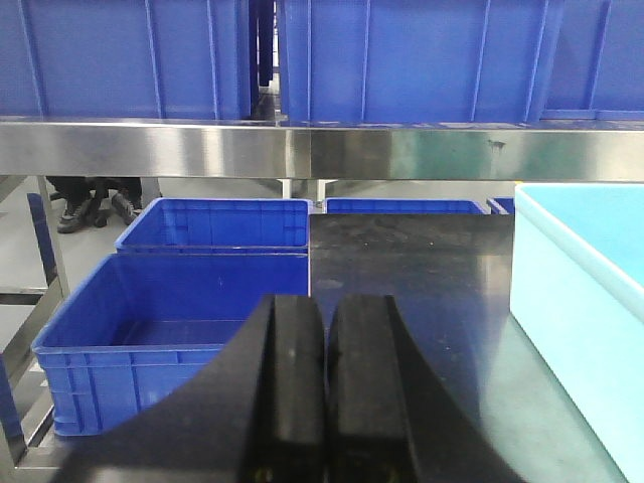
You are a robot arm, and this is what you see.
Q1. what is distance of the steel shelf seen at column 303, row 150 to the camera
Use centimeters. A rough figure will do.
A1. ~56 centimetres

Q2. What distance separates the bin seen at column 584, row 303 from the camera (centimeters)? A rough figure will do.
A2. ~28 centimetres

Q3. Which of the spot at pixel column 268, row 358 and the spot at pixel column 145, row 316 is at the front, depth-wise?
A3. the spot at pixel column 268, row 358

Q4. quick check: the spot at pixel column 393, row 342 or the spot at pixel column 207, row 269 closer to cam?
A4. the spot at pixel column 393, row 342

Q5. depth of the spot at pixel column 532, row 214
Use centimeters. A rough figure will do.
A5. ~33 centimetres

